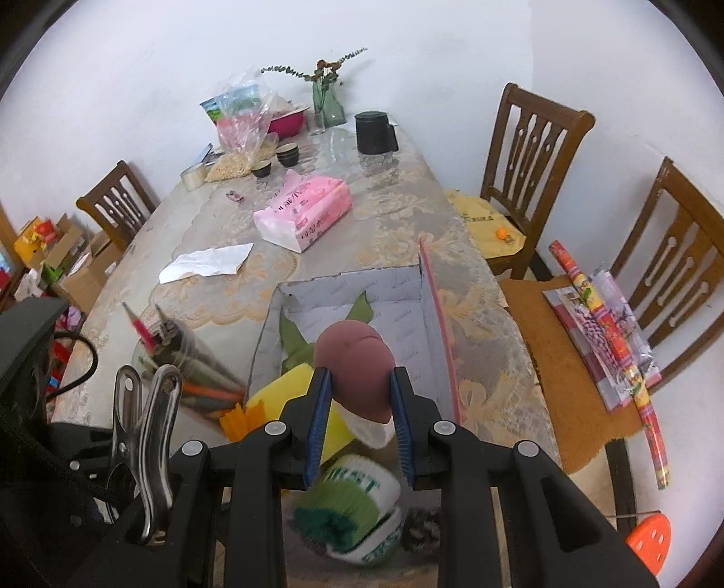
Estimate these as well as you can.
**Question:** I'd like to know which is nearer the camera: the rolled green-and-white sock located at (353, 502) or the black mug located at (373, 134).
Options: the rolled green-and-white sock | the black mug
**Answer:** the rolled green-and-white sock

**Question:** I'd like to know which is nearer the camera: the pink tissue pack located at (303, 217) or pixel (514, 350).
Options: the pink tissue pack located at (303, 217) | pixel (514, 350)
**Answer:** pixel (514, 350)

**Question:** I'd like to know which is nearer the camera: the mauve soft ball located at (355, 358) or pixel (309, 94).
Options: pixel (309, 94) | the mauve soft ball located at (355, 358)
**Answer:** the mauve soft ball located at (355, 358)

